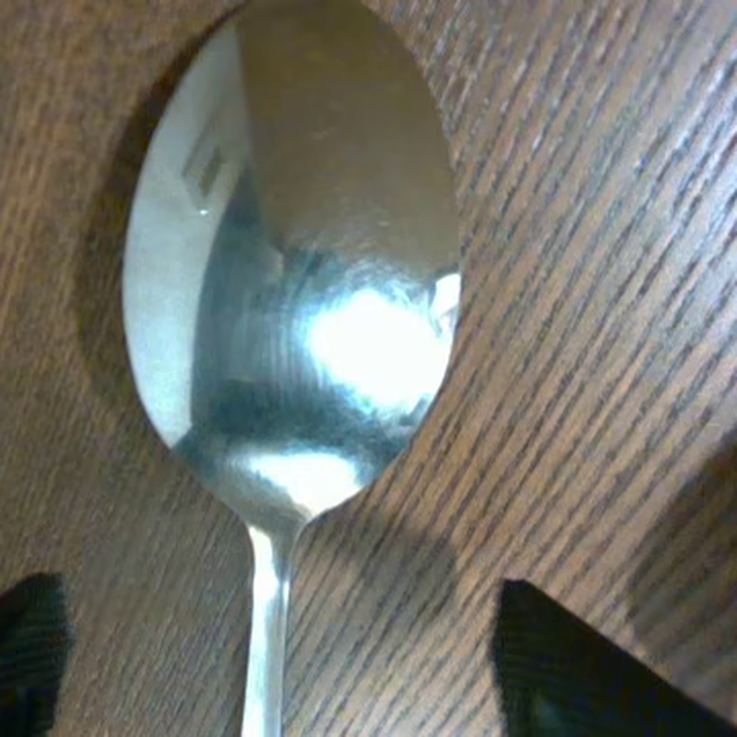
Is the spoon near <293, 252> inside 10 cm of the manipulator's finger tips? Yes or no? yes
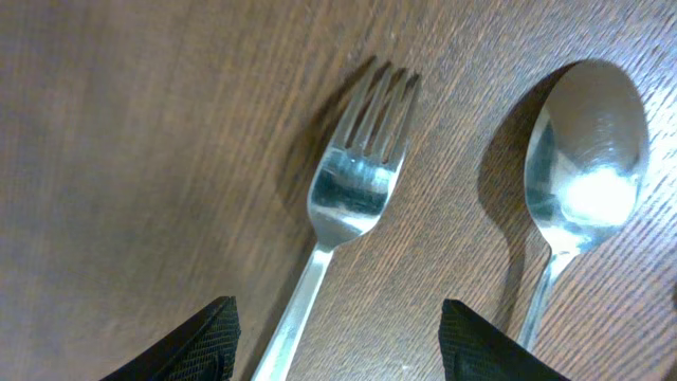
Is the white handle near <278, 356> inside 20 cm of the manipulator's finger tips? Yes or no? yes
